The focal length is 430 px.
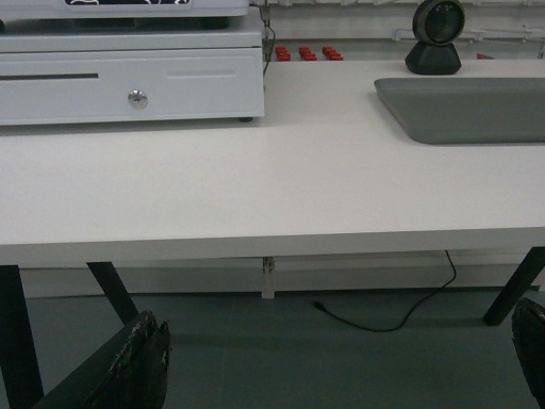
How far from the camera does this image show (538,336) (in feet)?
0.284

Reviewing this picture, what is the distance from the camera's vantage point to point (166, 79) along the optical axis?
520mm

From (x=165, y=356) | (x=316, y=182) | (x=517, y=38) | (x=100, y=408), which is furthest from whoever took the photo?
(x=517, y=38)

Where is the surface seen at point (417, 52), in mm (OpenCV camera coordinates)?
(278, -292, 818)

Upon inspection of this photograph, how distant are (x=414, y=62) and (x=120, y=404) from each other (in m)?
0.859

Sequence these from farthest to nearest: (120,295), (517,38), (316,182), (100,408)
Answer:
1. (517,38)
2. (120,295)
3. (316,182)
4. (100,408)

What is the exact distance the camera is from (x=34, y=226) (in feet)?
1.197

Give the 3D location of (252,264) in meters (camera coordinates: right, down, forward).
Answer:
(-0.061, 0.183, 1.303)

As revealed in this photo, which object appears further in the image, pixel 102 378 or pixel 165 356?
pixel 165 356

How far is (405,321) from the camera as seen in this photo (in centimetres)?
125.9

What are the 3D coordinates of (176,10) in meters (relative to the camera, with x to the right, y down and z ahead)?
(-0.107, -0.217, 0.491)

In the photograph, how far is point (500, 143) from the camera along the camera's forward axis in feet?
1.619

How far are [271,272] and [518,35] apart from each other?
109.1 centimetres

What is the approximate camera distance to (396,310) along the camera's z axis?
1.298 metres

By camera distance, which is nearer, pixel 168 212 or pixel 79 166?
pixel 168 212

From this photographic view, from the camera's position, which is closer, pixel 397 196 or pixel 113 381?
pixel 113 381

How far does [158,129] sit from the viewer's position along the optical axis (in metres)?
0.553

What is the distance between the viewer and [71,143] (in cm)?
51.9

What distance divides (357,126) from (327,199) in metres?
0.203

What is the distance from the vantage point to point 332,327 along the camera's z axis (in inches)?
49.07

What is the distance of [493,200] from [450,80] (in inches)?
15.15

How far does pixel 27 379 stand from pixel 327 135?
52.3 centimetres

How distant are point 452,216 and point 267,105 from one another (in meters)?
0.364
